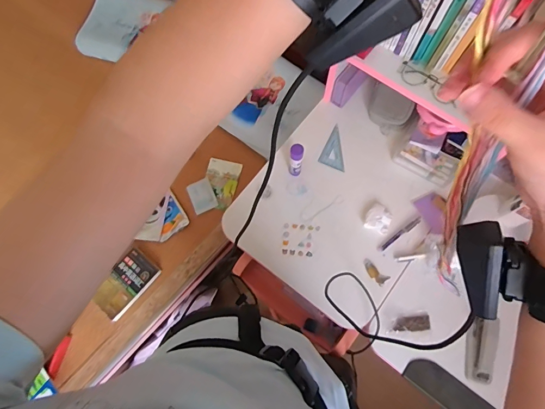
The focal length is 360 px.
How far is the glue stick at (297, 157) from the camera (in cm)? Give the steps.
Opposite edges: (298, 143), (293, 176)
Real span ≈ 7.7 cm
Span in pixels = √((298 − 293)² + (176 − 143)²) = 33 px
Distance from the camera = focal length × real span / span in pixels = 360 × 7.7 / 33 = 84.0 cm
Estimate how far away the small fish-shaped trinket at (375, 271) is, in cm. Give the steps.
Opposite edges: (363, 261), (387, 280)
Real span ≈ 6.9 cm
Span in pixels = √((387 − 363)² + (280 − 261)²) = 31 px
Distance from the camera = focal length × real span / span in pixels = 360 × 6.9 / 31 = 80.1 cm
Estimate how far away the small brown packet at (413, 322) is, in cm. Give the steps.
Opposite edges: (392, 327), (429, 320)
Real span ≈ 8.1 cm
Span in pixels = √((429 − 392)² + (327 − 320)²) = 38 px
Distance from the camera = focal length × real span / span in pixels = 360 × 8.1 / 38 = 76.7 cm
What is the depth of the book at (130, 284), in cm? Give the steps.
Opposite edges: (147, 258), (100, 309)
Real span ≈ 18.6 cm
Span in pixels = √((147 − 100)² + (309 − 258)²) = 69 px
Distance from the camera = focal length × real span / span in pixels = 360 × 18.6 / 69 = 97.0 cm
